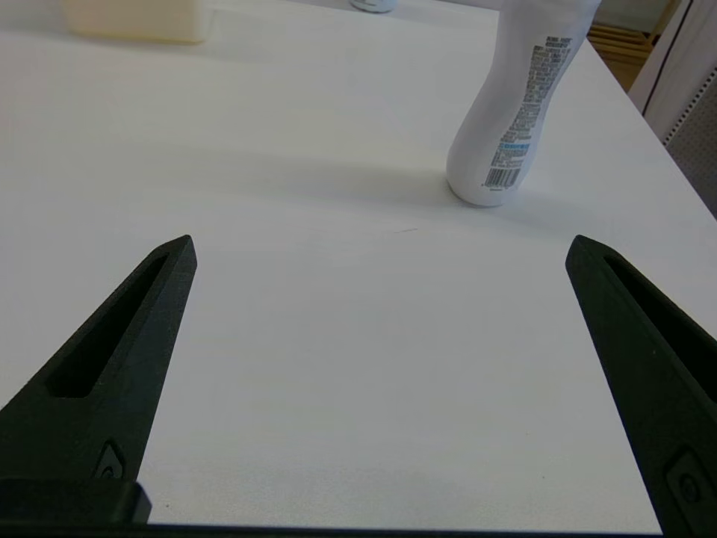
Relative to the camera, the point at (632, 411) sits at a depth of 10.4 centimeters.
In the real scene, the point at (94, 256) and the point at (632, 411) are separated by 28.8 centimeters, point to point.
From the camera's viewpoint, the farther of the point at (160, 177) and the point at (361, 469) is the point at (160, 177).
